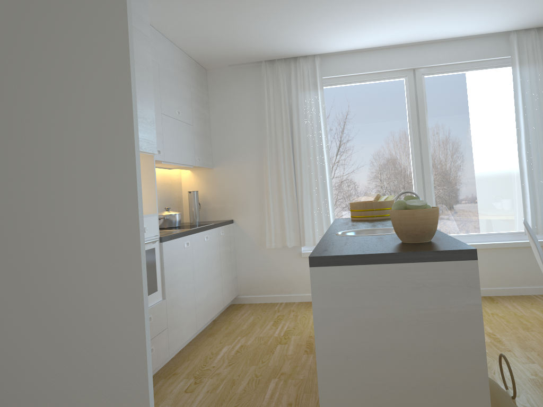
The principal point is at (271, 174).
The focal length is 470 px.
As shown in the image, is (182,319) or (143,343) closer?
(143,343)

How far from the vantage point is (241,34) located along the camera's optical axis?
14.3ft

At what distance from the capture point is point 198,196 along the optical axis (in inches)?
207

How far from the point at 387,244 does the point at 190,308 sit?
2.30 meters

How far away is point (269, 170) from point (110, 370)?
4329mm

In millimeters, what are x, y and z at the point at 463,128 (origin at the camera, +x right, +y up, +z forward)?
(2062, 487, 5033)

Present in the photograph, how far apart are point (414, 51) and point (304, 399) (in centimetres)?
378

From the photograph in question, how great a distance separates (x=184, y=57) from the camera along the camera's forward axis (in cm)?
474

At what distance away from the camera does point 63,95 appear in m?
0.98

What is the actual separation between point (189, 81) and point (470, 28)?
2.87 metres

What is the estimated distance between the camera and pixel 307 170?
5130 mm

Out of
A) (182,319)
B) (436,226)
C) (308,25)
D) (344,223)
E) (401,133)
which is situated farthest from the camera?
(401,133)

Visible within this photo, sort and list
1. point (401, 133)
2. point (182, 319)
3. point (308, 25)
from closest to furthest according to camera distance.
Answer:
point (182, 319)
point (308, 25)
point (401, 133)

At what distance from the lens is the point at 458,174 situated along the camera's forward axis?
5.03 meters

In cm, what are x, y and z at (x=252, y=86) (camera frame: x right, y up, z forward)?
(-22, 100, 536)

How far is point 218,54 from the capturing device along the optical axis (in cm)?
492

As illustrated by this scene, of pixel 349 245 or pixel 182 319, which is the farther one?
pixel 182 319

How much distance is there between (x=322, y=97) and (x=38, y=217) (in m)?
4.45

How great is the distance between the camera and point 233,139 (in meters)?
5.38

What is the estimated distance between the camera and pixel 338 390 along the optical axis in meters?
1.74

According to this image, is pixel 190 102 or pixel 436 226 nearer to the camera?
pixel 436 226

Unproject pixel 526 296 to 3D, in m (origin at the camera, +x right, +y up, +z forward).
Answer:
(2.56, -1.23, 4.72)

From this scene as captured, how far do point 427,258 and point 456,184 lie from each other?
363 cm
